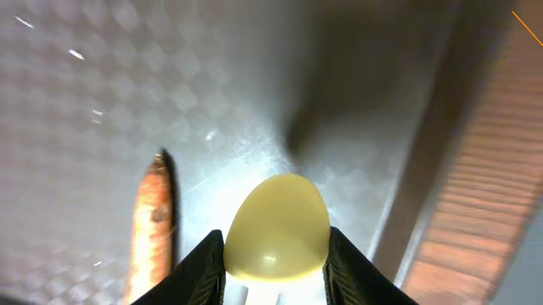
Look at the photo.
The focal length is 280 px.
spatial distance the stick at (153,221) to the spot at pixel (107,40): 3.9 inches
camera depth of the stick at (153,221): 5.8 inches
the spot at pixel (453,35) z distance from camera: 4.7 inches
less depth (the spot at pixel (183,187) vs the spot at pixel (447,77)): the spot at pixel (447,77)
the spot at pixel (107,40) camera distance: 5.6 inches
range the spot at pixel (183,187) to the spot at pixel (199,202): 0.5 inches
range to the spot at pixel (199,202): 6.3 inches
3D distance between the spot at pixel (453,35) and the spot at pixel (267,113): 3.6 inches
